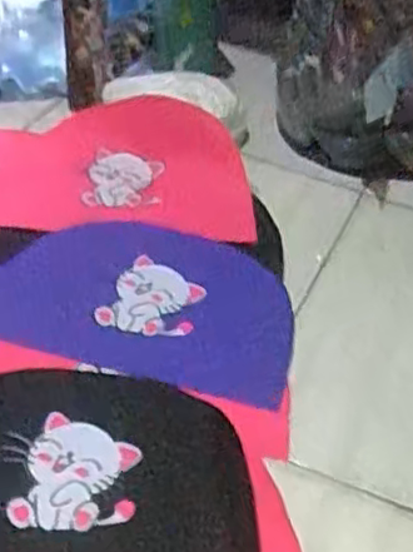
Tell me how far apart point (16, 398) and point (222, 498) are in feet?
0.622

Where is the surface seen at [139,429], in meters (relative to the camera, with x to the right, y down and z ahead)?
(-0.053, 0.123, 0.619)

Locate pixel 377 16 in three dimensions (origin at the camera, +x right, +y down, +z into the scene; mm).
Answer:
(176, -266, 819)

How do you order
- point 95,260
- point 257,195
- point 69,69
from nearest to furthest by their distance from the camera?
point 95,260 < point 257,195 < point 69,69

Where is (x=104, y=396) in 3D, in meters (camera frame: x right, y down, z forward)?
(-0.084, 0.099, 0.642)

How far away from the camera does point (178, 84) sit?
93.7 cm

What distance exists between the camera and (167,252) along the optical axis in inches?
30.98

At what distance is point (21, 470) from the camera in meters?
0.583

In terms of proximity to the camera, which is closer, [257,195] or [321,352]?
[321,352]

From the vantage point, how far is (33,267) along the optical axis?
0.770m

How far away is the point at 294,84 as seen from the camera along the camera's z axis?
92.0 cm

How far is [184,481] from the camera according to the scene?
0.583 metres

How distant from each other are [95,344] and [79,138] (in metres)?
0.319

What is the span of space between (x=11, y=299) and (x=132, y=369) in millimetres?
147

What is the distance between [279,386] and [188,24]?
0.581 metres

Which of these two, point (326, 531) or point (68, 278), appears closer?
point (326, 531)

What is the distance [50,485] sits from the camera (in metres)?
0.576

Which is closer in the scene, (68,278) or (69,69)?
(68,278)

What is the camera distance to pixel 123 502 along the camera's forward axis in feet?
1.870

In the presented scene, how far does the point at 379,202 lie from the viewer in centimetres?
90.7

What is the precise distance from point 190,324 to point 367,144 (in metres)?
0.329

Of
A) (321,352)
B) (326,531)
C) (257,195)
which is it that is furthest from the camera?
(257,195)

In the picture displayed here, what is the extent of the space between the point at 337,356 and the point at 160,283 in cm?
18.4
